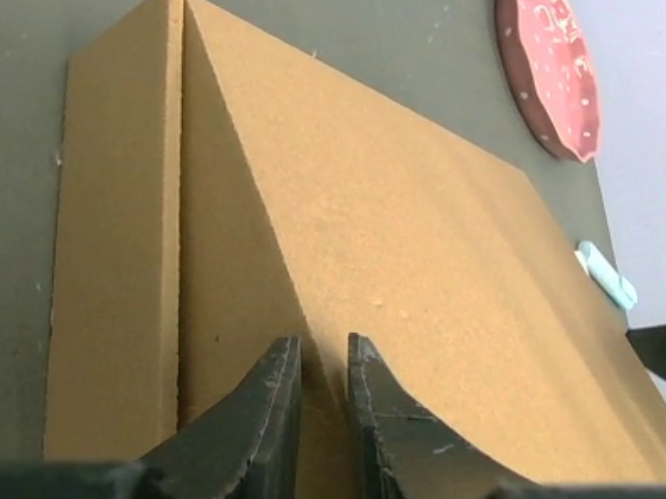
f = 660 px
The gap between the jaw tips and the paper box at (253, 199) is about 1.7 in.
